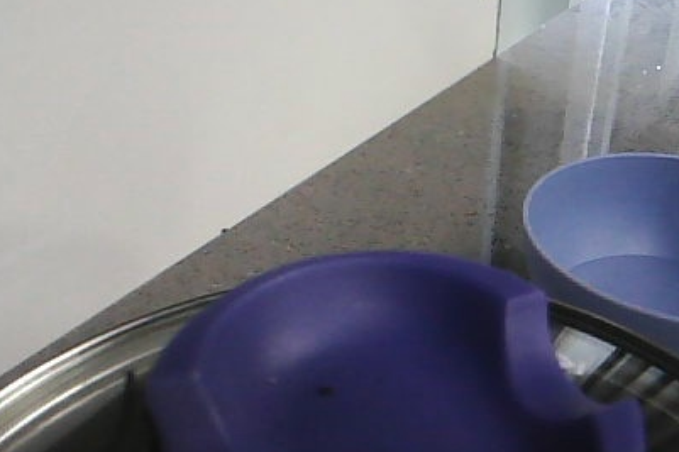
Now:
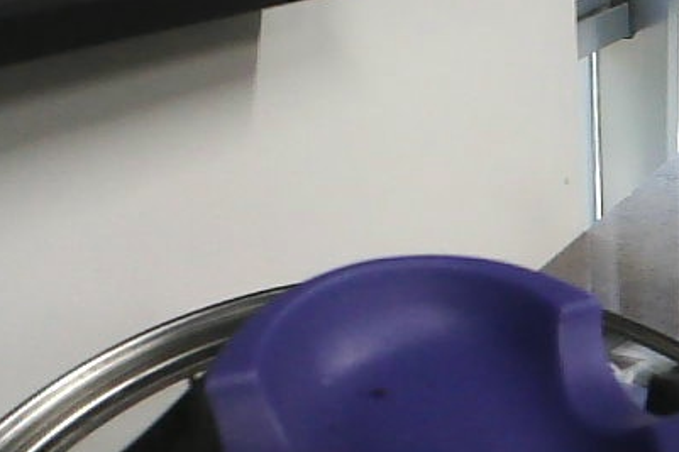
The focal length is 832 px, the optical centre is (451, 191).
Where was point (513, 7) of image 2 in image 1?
out of view
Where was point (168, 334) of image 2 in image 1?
moved
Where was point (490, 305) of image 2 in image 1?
moved
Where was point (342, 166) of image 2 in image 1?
out of view
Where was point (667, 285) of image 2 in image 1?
[585, 117]
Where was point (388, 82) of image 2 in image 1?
out of view
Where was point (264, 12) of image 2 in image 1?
out of view
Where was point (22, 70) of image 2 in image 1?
out of view
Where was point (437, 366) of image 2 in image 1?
moved
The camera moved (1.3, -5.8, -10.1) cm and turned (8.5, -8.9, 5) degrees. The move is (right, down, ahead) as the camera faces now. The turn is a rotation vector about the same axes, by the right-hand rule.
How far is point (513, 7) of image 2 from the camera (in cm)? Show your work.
Match in image 1: out of view, so can't triangulate
Depth by eye ≈ 64.2 cm
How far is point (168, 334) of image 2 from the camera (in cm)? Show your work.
Match in image 1: it moved, so can't triangulate
Depth by eye ≈ 17.6 cm
